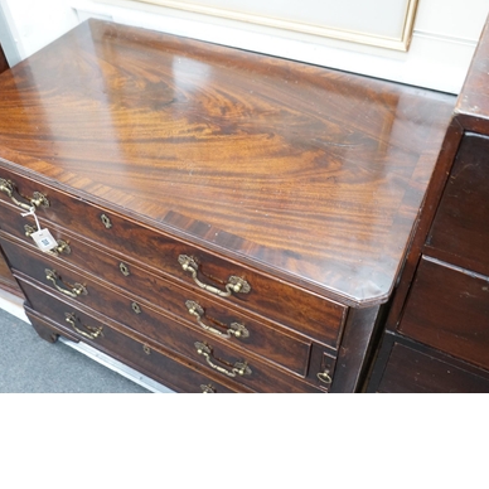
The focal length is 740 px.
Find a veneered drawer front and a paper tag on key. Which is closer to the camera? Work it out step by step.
Veneered drawer front: at (159, 253), depth ≈ 125.3 cm
Paper tag on key: at (40, 235), depth ≈ 140.3 cm
Depths: 125.3 < 140.3
Answer: veneered drawer front
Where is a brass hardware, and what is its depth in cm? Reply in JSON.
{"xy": [230, 286], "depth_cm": 118.5}
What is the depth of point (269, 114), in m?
1.334
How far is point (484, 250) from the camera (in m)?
0.990
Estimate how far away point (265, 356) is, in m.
1.307
